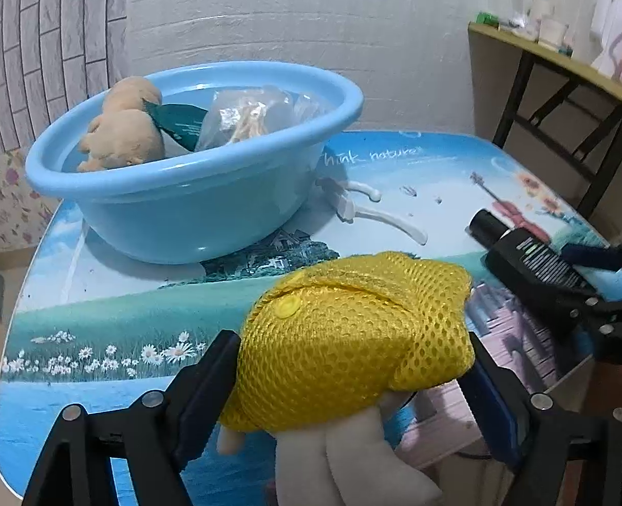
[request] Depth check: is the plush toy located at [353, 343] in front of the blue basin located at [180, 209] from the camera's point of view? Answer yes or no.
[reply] yes
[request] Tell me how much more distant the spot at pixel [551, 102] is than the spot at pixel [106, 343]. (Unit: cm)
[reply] 45.9 cm
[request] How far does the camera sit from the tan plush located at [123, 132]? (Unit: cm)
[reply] 12.0 cm
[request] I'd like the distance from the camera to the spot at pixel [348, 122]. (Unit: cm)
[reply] 16.2 cm
